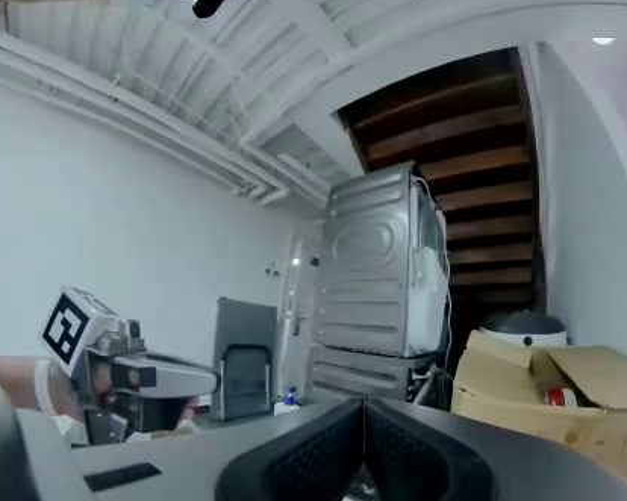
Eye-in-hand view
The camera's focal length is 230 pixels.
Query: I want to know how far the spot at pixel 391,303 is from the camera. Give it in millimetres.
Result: 809 millimetres
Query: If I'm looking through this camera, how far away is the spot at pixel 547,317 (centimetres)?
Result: 79.3 centimetres
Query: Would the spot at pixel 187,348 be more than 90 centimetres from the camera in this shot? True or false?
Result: True
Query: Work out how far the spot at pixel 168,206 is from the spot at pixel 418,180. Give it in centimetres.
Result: 202.1 centimetres
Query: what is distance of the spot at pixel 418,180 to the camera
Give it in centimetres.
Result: 97.9 centimetres
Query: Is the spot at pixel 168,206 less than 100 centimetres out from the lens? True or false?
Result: False
